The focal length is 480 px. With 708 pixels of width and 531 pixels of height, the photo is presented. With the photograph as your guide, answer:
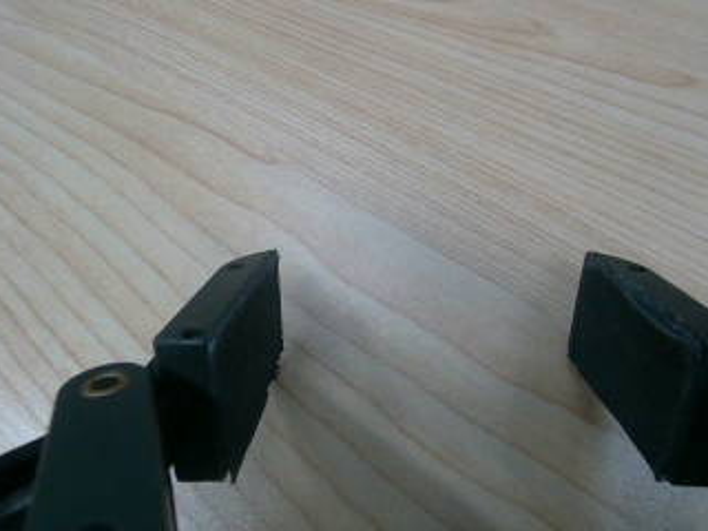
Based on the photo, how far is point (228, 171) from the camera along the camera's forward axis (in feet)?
0.462

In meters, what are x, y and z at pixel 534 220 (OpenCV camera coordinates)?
(0.047, -0.012, 0.122)

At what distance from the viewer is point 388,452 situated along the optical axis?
0.098m

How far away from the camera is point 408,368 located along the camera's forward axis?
107 millimetres

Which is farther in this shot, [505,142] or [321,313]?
[505,142]

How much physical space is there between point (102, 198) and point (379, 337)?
0.297 feet

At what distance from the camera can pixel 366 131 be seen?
14.4cm

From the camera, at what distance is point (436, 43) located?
161mm

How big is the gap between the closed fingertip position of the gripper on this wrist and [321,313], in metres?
0.023

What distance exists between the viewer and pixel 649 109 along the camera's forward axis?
0.451 feet

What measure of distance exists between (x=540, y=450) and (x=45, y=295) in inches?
4.88

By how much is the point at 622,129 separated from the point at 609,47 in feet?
0.122

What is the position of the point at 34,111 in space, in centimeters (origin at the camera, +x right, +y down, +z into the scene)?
(-10.4, -5.0, 16.2)

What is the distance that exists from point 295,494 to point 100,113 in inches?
5.24

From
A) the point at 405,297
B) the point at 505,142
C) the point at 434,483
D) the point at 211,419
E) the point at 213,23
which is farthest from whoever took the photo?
the point at 213,23

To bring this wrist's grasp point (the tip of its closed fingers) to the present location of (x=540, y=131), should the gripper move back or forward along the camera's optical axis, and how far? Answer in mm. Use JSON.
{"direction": "forward", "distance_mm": 25}

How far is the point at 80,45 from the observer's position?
0.179 meters

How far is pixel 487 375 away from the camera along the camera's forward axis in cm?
10.4

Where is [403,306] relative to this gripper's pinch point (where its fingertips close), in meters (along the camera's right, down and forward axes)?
(-0.003, 0.003, 0.002)

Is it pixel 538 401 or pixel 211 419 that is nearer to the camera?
pixel 211 419

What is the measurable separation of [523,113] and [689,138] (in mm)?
46

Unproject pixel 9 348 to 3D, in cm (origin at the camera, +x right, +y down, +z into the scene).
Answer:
(-8.3, 2.0, 12.0)

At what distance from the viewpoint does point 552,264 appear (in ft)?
0.379

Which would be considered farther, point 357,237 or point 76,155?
point 76,155

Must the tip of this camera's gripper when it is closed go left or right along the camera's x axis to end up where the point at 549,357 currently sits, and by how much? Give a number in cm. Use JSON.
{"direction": "right", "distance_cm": 2.9}

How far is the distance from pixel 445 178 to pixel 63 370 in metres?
0.106

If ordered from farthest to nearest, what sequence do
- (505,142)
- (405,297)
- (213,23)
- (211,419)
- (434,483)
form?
(213,23)
(505,142)
(405,297)
(434,483)
(211,419)
